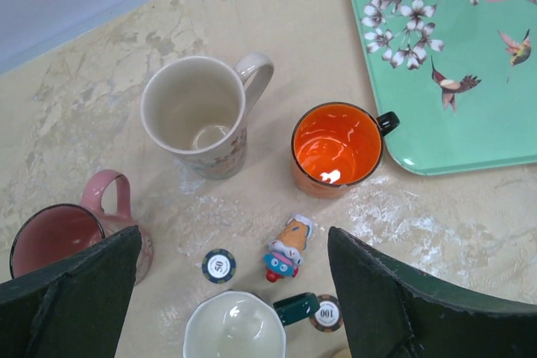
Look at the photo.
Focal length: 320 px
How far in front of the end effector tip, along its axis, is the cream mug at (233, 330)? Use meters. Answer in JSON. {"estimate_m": 0.011}
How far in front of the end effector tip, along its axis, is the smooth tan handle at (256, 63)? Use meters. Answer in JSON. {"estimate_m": 0.199}
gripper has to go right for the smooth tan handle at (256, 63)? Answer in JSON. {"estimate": true}
